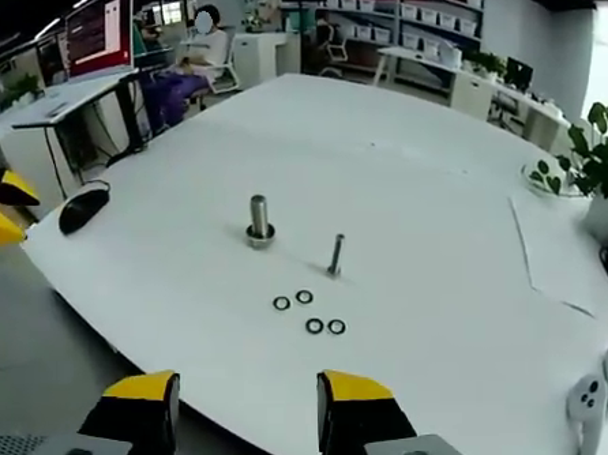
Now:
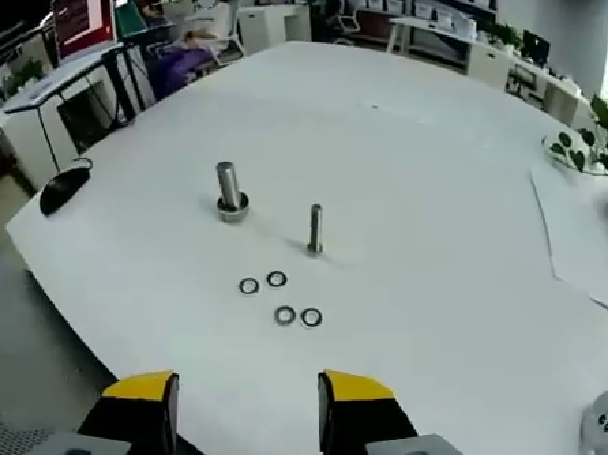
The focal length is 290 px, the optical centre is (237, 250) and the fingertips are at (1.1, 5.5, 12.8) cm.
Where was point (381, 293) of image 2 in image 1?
[389, 307]
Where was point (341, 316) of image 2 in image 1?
[359, 327]
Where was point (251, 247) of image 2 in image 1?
[277, 270]
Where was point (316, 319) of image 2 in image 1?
[340, 328]
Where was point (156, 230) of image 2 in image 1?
[187, 254]
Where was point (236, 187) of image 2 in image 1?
[265, 218]
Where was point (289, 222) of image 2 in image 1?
[311, 248]
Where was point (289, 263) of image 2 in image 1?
[313, 283]
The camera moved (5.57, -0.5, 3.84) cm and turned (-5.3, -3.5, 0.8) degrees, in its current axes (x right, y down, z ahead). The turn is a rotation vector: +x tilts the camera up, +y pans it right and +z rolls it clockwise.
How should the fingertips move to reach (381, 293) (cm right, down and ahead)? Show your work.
Same point in image 1: (389, 307)
Lens distortion: too large to triangulate
Depth by eye ≈ 23.8 cm
Right of the camera ≈ 13.0 cm
Down from the camera ≈ 3.9 cm
From the fingertips = (right, down, depth) − fingertips = (13.0, 3.9, 23.8) − (1.1, 5.5, 12.8) = (11.9, -1.6, 11.0) cm
Would the fingertips close on that exact spot? no
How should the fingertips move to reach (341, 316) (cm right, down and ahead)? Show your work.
Same point in image 1: (359, 327)
Lens distortion: too large to triangulate
Depth by eye ≈ 23.2 cm
Right of the camera ≈ 8.9 cm
Down from the camera ≈ 5.7 cm
From the fingertips = (right, down, depth) − fingertips = (8.9, 5.7, 23.2) − (1.1, 5.5, 12.8) = (7.8, 0.2, 10.4) cm
Would the fingertips close on that exact spot? no
